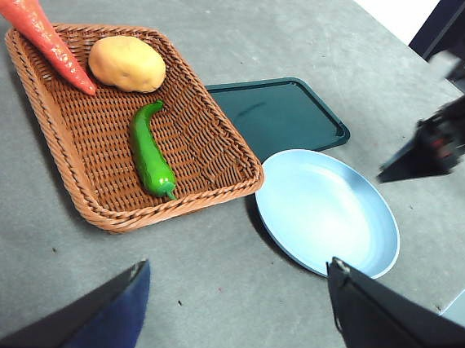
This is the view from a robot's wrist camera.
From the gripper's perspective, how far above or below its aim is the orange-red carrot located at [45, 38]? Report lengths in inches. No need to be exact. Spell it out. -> Up: four inches.
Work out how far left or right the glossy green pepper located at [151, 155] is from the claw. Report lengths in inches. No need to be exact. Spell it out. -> Left: four inches.
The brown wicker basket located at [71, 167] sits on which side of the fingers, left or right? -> Left.
